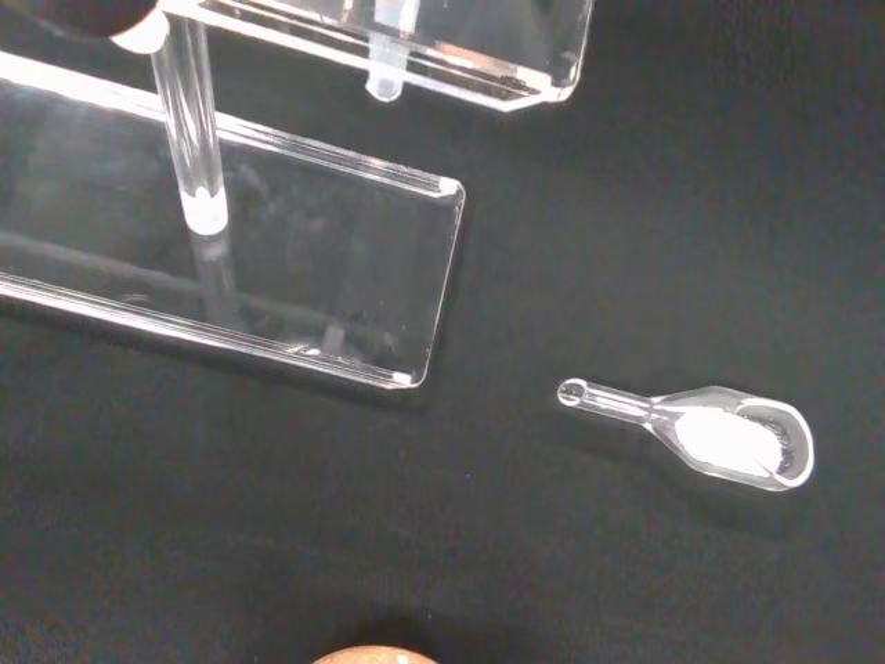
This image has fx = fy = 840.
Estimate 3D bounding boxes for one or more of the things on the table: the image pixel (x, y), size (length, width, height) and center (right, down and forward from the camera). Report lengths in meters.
clear plastic scoop: [729, 435], [0.103, 0.033, 0.018], [0.100, 0.039, 0.345] m

